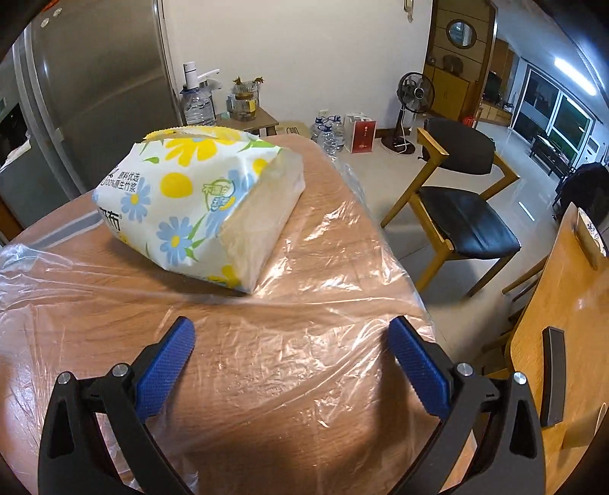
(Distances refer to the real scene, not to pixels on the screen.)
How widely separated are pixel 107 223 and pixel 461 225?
981 mm

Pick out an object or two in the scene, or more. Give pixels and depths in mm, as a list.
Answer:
- wooden chair [457, 202]: 806 mm
- fan [415, 95]: 1362 mm

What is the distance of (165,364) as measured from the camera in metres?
0.077

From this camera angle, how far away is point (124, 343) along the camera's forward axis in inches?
4.10

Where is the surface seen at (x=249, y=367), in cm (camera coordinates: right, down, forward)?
(-2.1, 5.3, 10.2)

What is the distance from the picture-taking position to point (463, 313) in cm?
94.7

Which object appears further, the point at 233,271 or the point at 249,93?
the point at 249,93

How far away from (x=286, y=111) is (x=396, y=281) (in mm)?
1695

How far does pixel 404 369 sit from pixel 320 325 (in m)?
0.048

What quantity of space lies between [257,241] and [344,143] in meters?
1.898

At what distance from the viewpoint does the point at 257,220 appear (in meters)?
0.110

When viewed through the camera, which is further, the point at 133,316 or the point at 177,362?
the point at 133,316

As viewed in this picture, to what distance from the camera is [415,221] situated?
1.301m

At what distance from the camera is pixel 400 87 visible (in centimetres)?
135.3

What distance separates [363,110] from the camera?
1660 millimetres

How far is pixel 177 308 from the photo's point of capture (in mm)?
118

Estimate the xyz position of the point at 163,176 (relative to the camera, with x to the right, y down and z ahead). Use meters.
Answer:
(-0.068, -0.042, 0.103)

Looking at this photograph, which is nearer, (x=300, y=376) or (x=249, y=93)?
(x=300, y=376)
